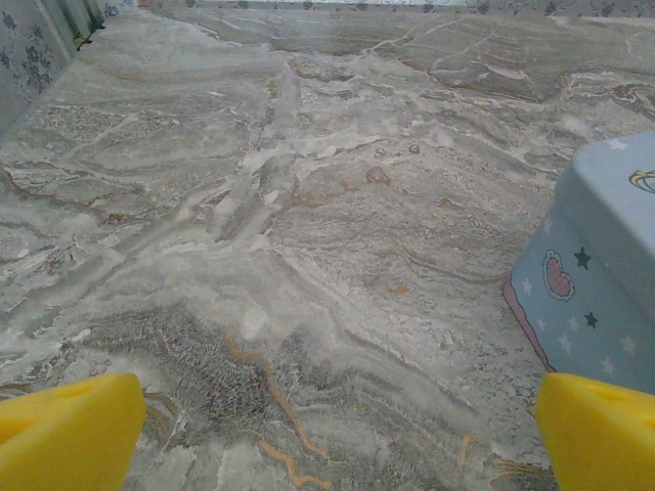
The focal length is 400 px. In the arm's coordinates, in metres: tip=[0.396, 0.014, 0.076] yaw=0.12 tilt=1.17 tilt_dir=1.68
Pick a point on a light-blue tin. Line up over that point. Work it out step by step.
Light-blue tin: pixel (604, 277)
Where the gripper would land: (327, 457)
Error right in the image ≈ 0.082 m
Error up in the image ≈ 0.037 m
Image right, in the arm's axes = (cos(yaw), sin(yaw)) = (cos(0.12), sin(0.12)) = (0.993, 0.120)
Image up, in the arm's axes = (-sin(yaw), cos(yaw)) = (-0.120, 0.993)
Move = error right × image right + error up × image up = 0.082 × (0.993, 0.120) + 0.037 × (-0.120, 0.993) = (0.077, 0.047) m
New position = tip + move = (0.396, 0.014) + (0.077, 0.047) = (0.473, 0.061) m
Distance to move = √(0.077² + 0.047²) = 0.090 m
Lined up already (within 0.02 m)? 0.090 ≥ 0.02, so no
